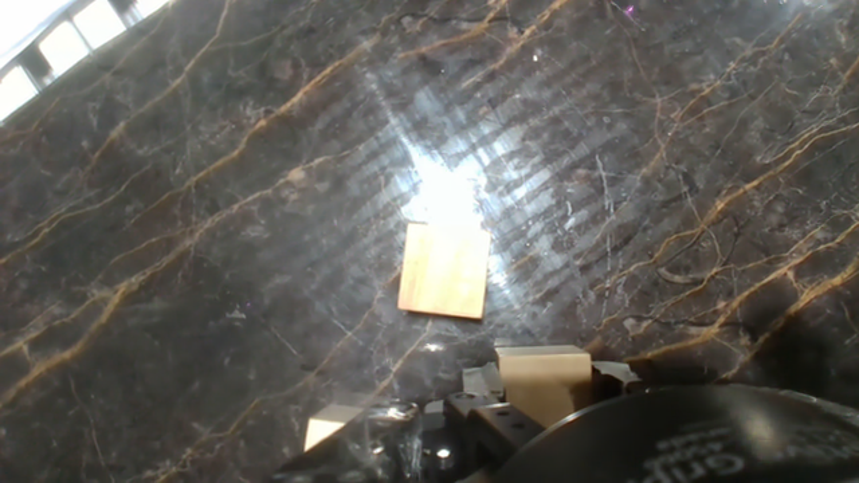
the light-tan wooden block located at (x=446, y=260) grip opening ... 3 cm
camera range to the light-tan wooden block located at (x=446, y=260) ... 21 cm
